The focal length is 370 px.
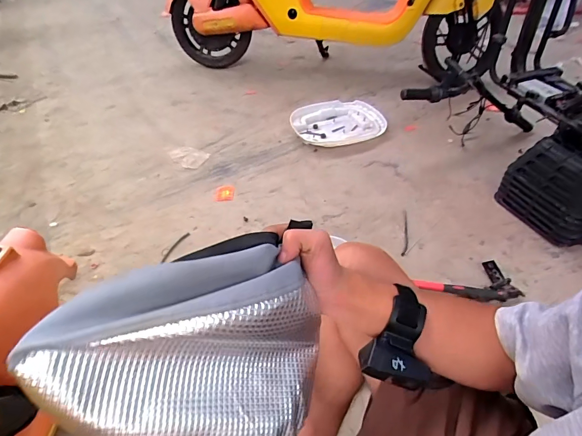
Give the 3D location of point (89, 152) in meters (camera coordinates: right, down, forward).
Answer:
(-0.730, -0.240, 1.358)

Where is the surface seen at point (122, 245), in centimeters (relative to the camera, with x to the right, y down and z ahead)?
(-46.9, 7.8, 104.4)

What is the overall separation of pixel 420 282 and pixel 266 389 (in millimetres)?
583

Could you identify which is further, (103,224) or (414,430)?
(103,224)

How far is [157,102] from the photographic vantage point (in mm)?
1629

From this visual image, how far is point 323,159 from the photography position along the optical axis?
134.3 cm

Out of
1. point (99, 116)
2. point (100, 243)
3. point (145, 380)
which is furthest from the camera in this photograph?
point (99, 116)

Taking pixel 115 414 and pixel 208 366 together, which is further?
pixel 208 366

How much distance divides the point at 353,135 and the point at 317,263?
1.131 m

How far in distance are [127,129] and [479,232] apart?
4.334 ft

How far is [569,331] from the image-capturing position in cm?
30.2

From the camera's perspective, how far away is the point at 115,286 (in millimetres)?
325

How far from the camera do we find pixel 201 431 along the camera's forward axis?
0.383m

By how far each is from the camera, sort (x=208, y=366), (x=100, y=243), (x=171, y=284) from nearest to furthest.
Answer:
(x=171, y=284), (x=208, y=366), (x=100, y=243)

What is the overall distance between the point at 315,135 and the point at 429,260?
664mm

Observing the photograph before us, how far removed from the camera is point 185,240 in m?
1.057

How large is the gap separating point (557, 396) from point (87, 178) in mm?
1320

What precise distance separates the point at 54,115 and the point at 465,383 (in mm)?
1730

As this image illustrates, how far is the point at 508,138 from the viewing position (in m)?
1.419

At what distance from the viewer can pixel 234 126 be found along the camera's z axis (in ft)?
4.893

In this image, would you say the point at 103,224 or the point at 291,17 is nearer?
the point at 103,224

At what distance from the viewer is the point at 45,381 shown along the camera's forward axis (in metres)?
0.321

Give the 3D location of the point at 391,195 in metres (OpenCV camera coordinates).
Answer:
(0.328, -0.075, 1.219)
